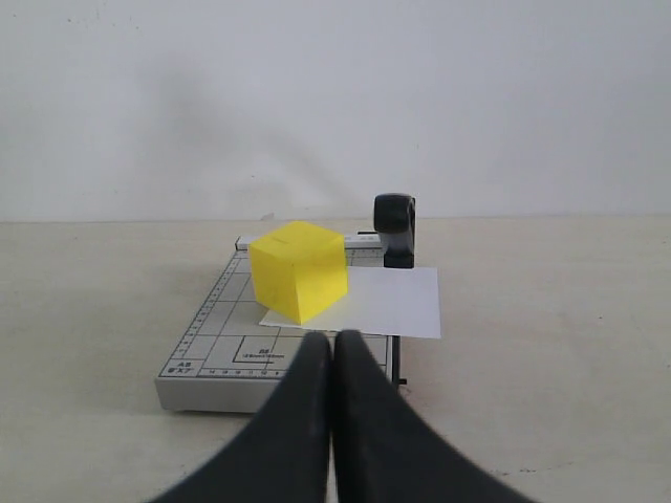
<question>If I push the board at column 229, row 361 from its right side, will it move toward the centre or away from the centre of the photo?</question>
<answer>away from the centre</answer>
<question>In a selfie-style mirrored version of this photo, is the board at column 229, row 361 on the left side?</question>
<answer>no</answer>
